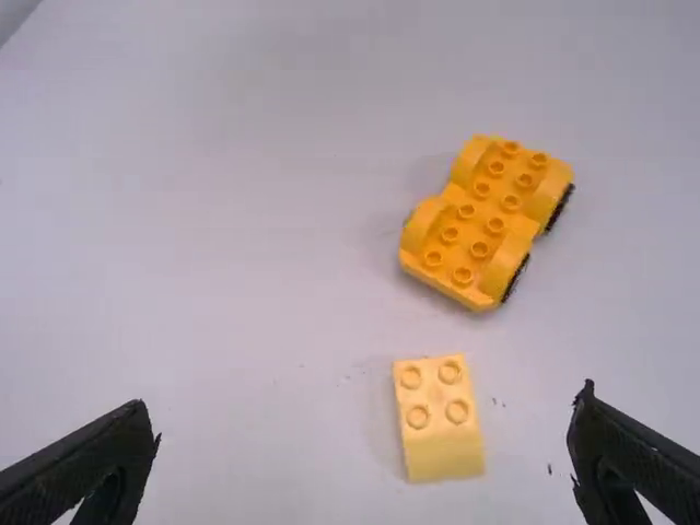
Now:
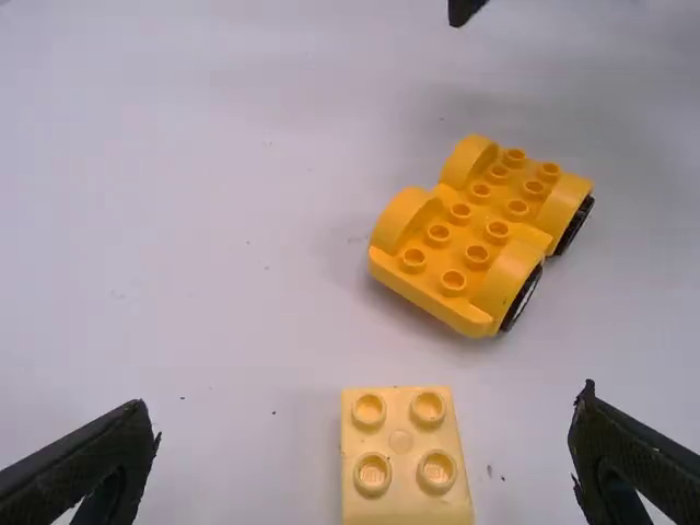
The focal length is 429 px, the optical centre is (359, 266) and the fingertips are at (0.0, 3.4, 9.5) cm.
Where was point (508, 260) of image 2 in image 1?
[503, 255]
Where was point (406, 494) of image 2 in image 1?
[440, 425]
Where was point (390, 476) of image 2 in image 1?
[429, 416]
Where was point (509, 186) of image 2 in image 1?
[505, 180]
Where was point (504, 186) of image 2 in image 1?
[501, 180]
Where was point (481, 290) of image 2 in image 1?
[484, 281]
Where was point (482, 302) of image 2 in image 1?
[485, 288]
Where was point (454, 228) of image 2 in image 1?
[462, 226]
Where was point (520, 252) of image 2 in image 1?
[512, 247]
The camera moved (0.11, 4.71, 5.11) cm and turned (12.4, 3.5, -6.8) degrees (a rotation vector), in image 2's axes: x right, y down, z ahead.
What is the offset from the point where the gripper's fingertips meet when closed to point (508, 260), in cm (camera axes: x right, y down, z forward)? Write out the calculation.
Match in image 1: (503, 255)
Lens distortion: small
Without the rotation = (503, 255) rotated by (-12.4, -3.5, 6.8) degrees = (472, 364)
Disparity in y = 364 − 260 = 104 px
Pixels from centre = 364 − 266 = 98 px
Depth = (focal length × move down − pixels from centre × move ahead) ÷ disparity = (429 × 4.71 − 98 × 5.11) ÷ 104 = (2020.59 − 500.78) ÷ 104 = 1519.81 ÷ 104 = 14.6 cm
Right of the camera = (x − centre x) × depth ÷ focal length = (508 − 359) × 14.6 ÷ 429 = 5.1 cm
Down from the camera = (y − centre y) × depth ÷ focal length = (260 − 266) × 14.6 ÷ 429 = -0.2 cm
From the fingertips = (right, down, depth) − fingertips = (5.1, -0.2, 14.6) − (0.0, 3.4, 9.5) = (5.1, -3.6, 5.1) cm
Between the fingers? no
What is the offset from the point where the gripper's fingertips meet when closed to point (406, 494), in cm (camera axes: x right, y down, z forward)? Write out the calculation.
Match in image 1: (440, 425)
Lens distortion: small
Without the rotation = (440, 425) rotated by (-12.4, -3.5, 6.8) degrees = (394, 548)
Disparity in y = 548 − 494 = 54 px
Pixels from centre = 548 − 266 = 282 px
Depth = (focal length × move down − pixels from centre × move ahead) ÷ disparity = (429 × 4.71 − 282 × 5.11) ÷ 54 = (2020.59 − 1441.02) ÷ 54 = 579.57 ÷ 54 = 10.7 cm
Right of the camera = (x − centre x) × depth ÷ focal length = (406 − 359) × 10.7 ÷ 429 = 1.2 cm
Down from the camera = (y − centre y) × depth ÷ focal length = (494 − 266) × 10.7 ÷ 429 = 5.7 cm
From the fingertips = (right, down, depth) − fingertips = (1.2, 5.7, 10.7) − (0.0, 3.4, 9.5) = (1.2, 2.3, 1.2) cm
Between the fingers? no
